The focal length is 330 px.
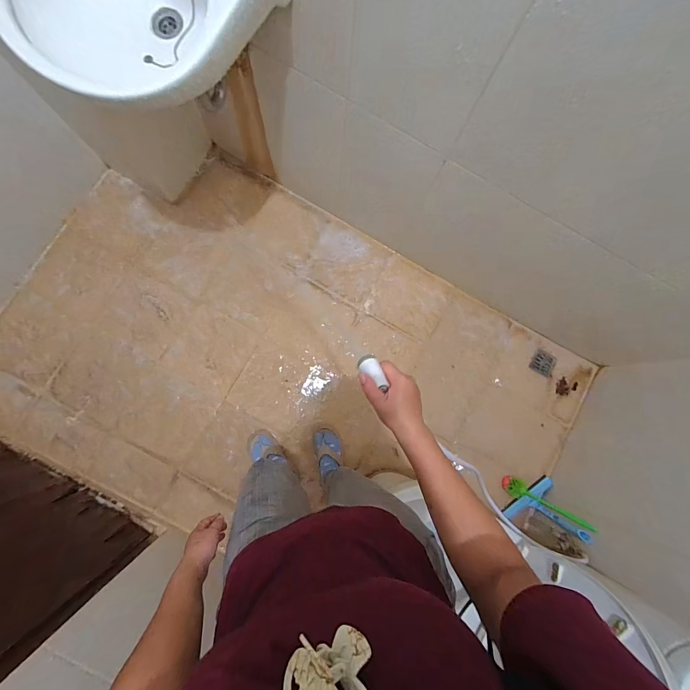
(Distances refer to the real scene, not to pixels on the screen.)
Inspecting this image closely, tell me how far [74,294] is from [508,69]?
151.3 centimetres

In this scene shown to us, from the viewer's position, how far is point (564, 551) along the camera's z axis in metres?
1.041

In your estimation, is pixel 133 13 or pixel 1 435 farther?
pixel 1 435

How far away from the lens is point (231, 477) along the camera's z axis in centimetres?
120.7

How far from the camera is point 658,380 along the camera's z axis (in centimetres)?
109.0

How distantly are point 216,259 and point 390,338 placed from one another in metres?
0.764

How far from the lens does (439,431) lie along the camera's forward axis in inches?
51.89

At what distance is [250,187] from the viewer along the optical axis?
1372 mm

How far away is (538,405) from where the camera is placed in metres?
1.360

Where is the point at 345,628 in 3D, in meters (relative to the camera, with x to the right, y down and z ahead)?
(0.000, 0.190, 0.218)

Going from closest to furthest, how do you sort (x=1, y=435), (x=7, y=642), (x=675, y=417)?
(x=7, y=642), (x=675, y=417), (x=1, y=435)

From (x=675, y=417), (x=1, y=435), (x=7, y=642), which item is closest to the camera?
(x=7, y=642)

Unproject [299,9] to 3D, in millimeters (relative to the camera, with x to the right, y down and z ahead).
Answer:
(-96, -706, 708)

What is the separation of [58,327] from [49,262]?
0.859 feet

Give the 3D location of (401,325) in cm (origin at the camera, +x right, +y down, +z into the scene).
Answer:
(23.6, -7.7, 137.2)

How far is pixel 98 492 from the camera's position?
114.8cm

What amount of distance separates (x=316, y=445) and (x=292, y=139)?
1064mm

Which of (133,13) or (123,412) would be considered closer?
(133,13)

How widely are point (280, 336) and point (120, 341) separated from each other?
59.4 centimetres

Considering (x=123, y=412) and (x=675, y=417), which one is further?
(x=123, y=412)

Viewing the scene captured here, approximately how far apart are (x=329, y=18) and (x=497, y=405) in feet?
4.302

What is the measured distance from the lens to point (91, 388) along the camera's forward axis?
122.5 centimetres

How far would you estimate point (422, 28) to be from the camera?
627 millimetres
